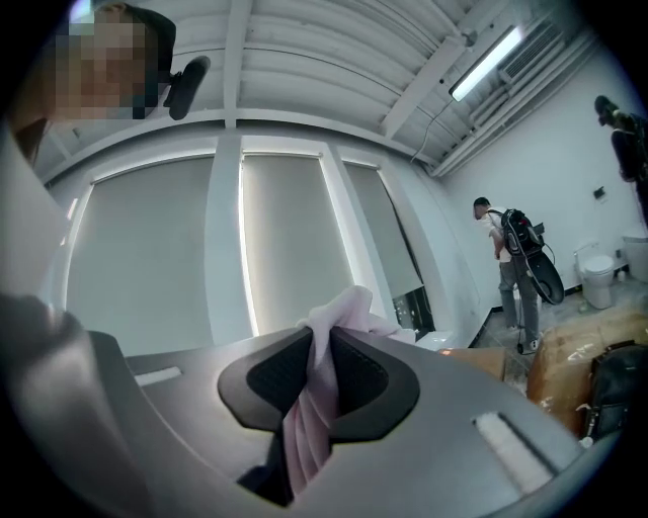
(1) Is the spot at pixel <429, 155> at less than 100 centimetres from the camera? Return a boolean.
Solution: False
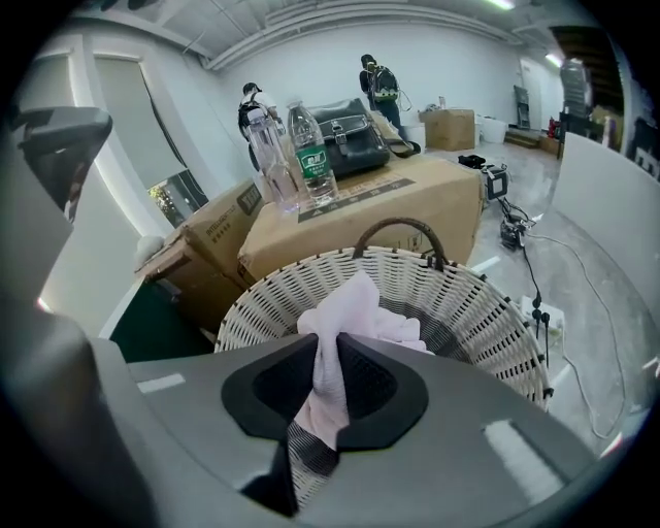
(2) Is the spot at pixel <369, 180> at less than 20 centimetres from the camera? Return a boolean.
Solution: False
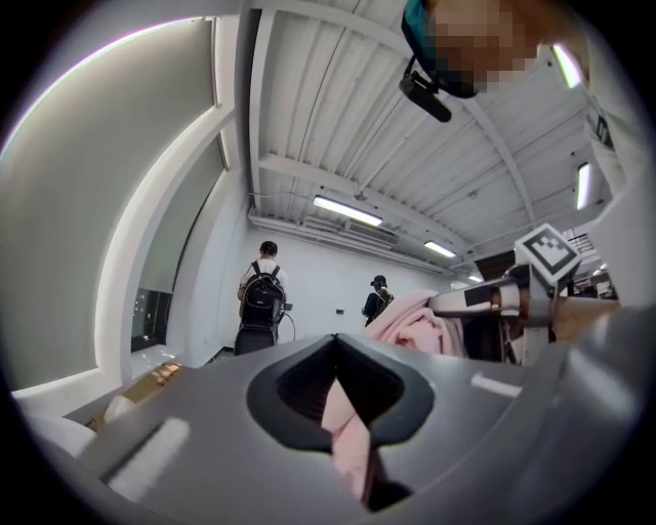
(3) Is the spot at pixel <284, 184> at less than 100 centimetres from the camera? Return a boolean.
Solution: False
